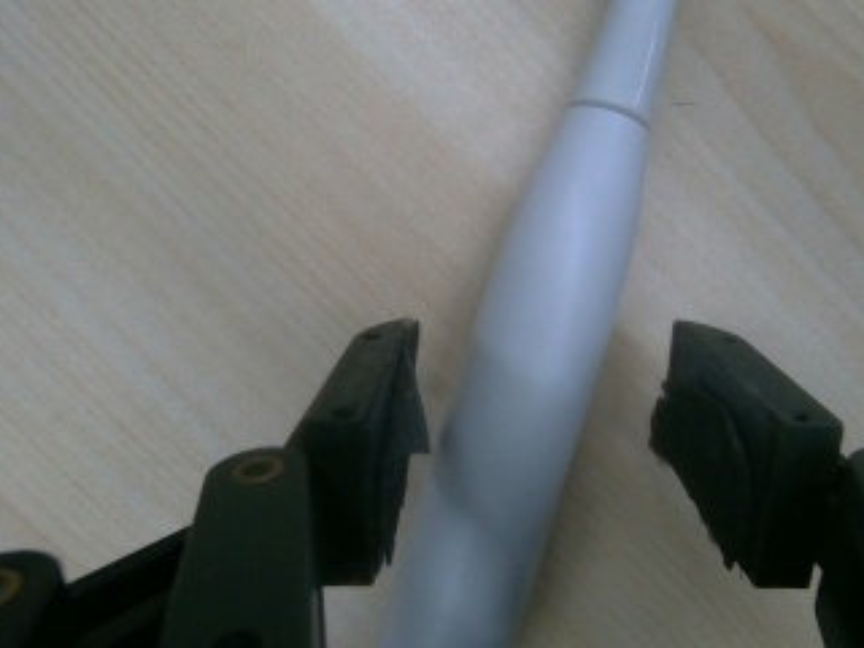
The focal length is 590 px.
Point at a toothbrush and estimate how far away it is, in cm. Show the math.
Pixel: (546, 317)
Opposite edges: (479, 308), (605, 347)
Span in the image = √((605 − 479)² + (347 − 308)²) = 132 px
Real span ≈ 2.6 cm
Depth = focal length × real span ÷ span in the image = 590 × 2.6 ÷ 132 = 11.6 cm
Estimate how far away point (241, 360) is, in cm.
12.5
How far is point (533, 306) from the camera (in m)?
0.109
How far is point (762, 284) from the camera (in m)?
0.128
